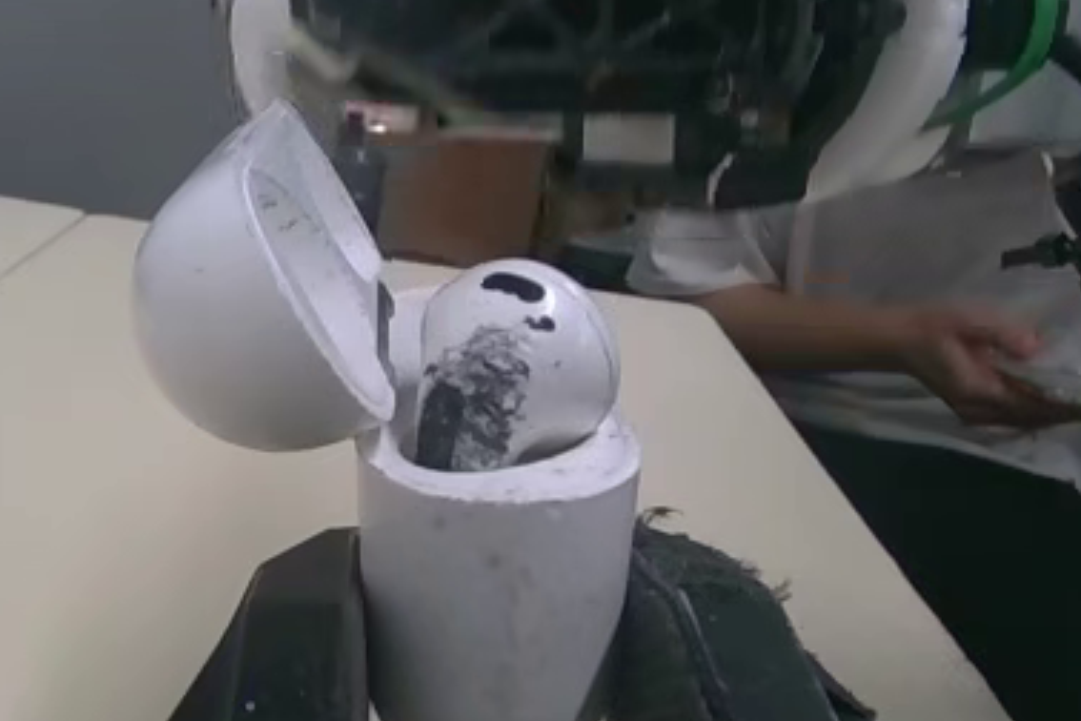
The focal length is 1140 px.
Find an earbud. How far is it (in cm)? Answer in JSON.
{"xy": [521, 367], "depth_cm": 7.9}
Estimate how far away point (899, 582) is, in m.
0.426
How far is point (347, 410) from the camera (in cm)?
8.1
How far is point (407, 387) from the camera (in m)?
0.082
